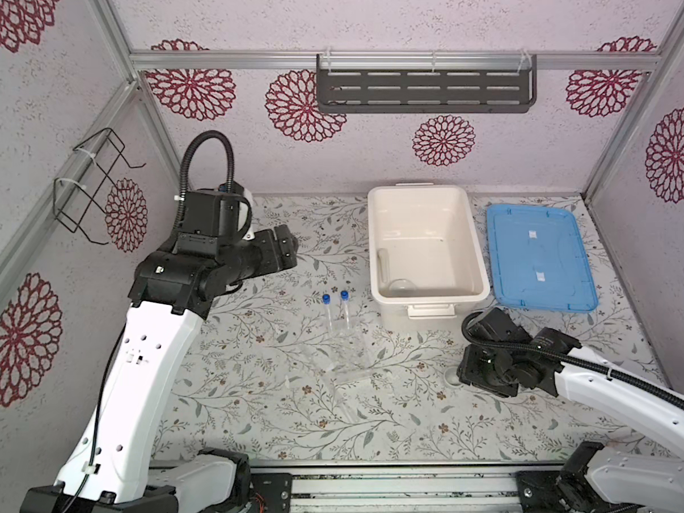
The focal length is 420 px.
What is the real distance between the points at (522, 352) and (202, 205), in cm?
47.1
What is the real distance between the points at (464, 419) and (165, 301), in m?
0.64
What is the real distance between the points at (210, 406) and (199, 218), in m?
0.53
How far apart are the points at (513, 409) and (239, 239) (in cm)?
63.9
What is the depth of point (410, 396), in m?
0.87
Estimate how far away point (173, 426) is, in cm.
83.4
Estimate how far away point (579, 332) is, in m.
0.96
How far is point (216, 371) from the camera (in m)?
0.91
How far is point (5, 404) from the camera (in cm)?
64.8
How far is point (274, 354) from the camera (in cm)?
92.8
